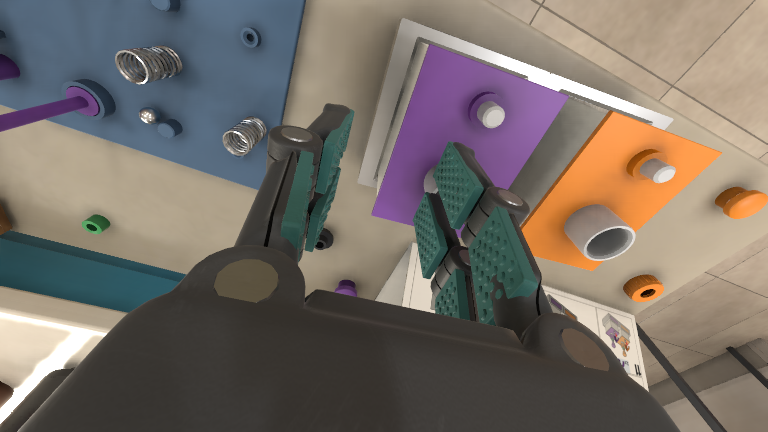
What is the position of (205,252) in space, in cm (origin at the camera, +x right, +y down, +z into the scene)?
(-25.8, 5.3, 39.2)

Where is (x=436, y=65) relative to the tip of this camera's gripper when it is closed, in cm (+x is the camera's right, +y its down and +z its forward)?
(2.8, -7.0, 2.3)

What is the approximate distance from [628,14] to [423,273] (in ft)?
4.125

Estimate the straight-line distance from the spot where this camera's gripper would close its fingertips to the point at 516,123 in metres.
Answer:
0.101

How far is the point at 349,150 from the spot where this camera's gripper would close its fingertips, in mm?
185

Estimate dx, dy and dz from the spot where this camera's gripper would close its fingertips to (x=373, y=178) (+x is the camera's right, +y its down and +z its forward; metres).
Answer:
(-0.011, -0.023, 0.133)

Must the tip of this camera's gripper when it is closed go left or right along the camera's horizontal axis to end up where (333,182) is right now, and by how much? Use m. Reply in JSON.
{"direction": "left", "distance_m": 0.025}

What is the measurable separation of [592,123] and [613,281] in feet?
1.192

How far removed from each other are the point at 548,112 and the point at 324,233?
0.273m

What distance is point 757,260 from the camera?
4.889 ft

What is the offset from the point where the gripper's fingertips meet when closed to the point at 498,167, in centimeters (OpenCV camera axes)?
(7.8, -2.0, 5.8)

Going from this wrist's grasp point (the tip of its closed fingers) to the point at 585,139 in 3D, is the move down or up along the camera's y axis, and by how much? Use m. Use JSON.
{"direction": "up", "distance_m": 0.038}

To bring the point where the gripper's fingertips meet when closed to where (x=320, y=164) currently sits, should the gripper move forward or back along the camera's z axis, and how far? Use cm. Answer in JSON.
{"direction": "back", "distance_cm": 3.7}

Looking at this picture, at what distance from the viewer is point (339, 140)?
9.7 centimetres

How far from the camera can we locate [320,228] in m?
0.117

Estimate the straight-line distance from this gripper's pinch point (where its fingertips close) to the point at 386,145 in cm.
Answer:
13.5

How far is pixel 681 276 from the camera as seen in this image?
41.2cm

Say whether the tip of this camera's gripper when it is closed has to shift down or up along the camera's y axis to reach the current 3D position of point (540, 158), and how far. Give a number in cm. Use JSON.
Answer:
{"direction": "up", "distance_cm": 3.3}

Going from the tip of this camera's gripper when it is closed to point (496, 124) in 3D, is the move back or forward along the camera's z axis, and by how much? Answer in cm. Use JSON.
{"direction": "forward", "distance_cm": 2.3}

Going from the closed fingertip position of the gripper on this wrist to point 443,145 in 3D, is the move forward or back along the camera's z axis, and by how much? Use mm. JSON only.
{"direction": "forward", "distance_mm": 50}
